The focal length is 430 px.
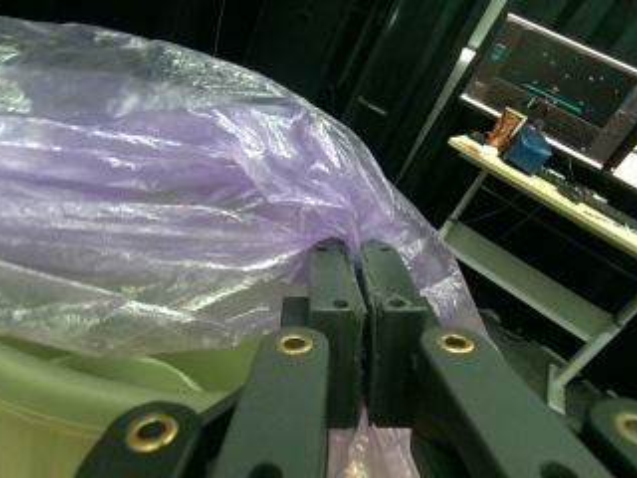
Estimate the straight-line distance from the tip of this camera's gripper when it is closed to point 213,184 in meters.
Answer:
0.050

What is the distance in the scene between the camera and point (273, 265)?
4.63 inches

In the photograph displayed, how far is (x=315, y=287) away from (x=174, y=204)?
0.062 metres

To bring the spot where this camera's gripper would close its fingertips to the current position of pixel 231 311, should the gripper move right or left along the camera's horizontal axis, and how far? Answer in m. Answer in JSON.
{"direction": "left", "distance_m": 0.029}

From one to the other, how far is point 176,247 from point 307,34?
154.9 centimetres

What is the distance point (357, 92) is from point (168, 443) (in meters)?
1.590

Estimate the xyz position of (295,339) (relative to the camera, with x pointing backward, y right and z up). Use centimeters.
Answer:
(-7.0, -0.4, -1.6)

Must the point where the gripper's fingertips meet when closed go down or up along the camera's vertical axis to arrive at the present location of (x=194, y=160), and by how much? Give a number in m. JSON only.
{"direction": "up", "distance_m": 0.032}

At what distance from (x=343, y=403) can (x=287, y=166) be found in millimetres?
81

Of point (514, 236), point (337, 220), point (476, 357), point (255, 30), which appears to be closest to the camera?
point (476, 357)

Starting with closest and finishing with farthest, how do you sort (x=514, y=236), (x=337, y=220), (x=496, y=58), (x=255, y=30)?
1. (x=337, y=220)
2. (x=255, y=30)
3. (x=496, y=58)
4. (x=514, y=236)

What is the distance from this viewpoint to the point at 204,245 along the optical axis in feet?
0.383

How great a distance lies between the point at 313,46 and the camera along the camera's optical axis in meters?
1.510

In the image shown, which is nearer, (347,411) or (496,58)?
(347,411)

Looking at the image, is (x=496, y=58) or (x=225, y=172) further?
(x=496, y=58)

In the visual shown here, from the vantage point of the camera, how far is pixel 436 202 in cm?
211.7

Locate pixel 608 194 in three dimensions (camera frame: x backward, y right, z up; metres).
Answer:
(-1.644, 1.094, 0.169)

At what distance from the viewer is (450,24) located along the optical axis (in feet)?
6.236

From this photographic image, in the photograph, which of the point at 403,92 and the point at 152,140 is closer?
the point at 152,140

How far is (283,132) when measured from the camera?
0.487ft

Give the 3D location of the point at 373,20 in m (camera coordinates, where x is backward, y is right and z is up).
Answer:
(-1.644, 0.207, 0.829)

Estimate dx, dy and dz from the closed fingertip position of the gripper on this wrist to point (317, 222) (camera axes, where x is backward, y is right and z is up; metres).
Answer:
(-0.012, -0.007, 0.011)

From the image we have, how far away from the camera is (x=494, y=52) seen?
1.661m

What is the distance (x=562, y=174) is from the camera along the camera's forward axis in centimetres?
165.5

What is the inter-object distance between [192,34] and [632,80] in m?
1.508

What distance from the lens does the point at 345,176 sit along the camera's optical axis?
0.447 feet

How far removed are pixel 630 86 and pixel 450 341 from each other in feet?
6.161
